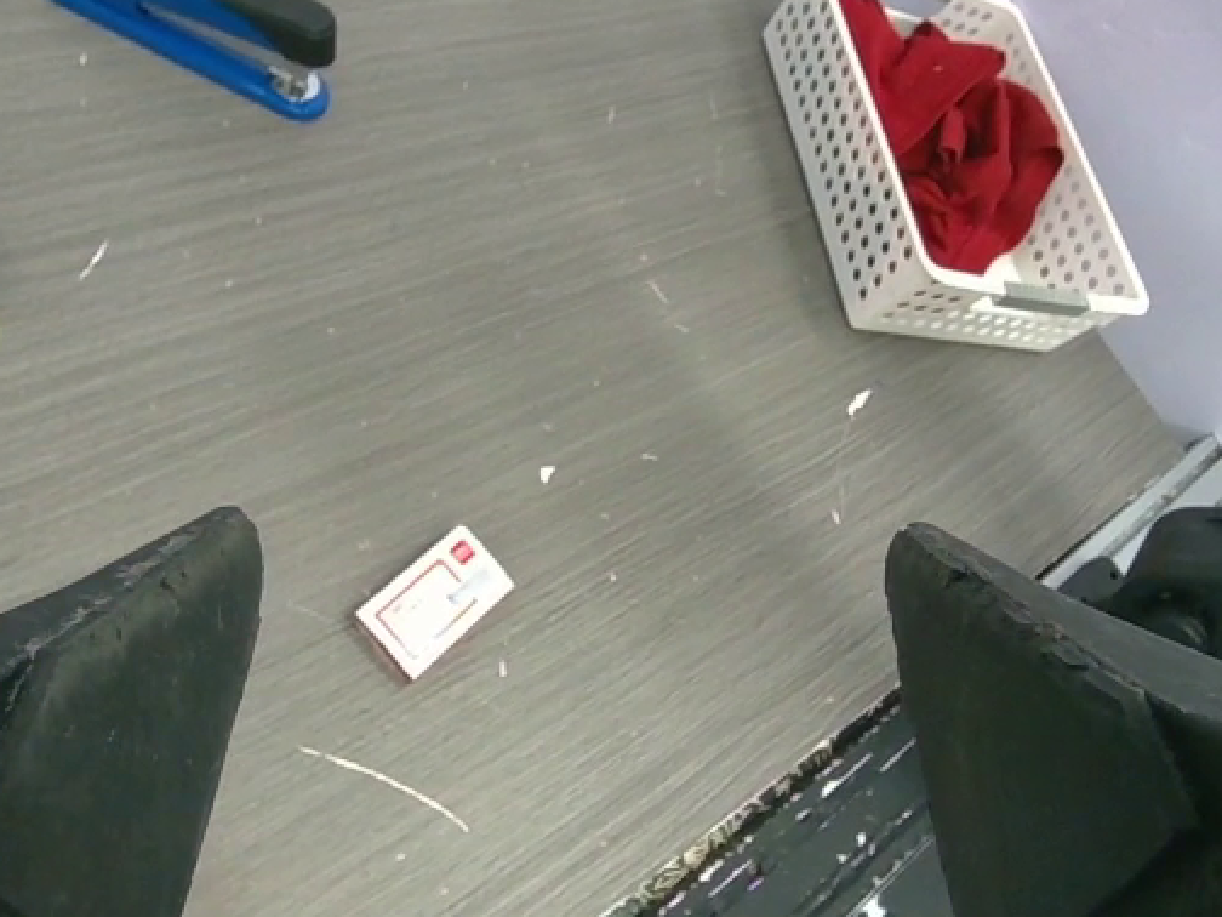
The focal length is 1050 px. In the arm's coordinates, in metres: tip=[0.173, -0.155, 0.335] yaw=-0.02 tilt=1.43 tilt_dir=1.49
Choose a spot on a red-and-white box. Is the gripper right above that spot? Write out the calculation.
Red-and-white box: pixel (430, 605)
Going straight down, the gripper lands at: (224, 858)
Gap right in the picture ~ 0.069 m
Gap up in the picture ~ 0.109 m
Picture right, in the arm's axes = (cos(yaw), sin(yaw)) = (cos(-0.02), sin(-0.02)) = (1.000, -0.020)
Picture up, in the arm's axes = (-sin(yaw), cos(yaw)) = (0.020, 1.000)
Move = gap right * picture right + gap up * picture up = 0.069 * (1.000, -0.020) + 0.109 * (0.020, 1.000) = (0.071, 0.108) m
New position = tip + move = (0.173, -0.155) + (0.071, 0.108) = (0.244, -0.047) m
Length of the move = sqrt(0.071**2 + 0.108**2) = 0.129 m
Lined up (within 0.02 m)? 0.129 >= 0.02, so no
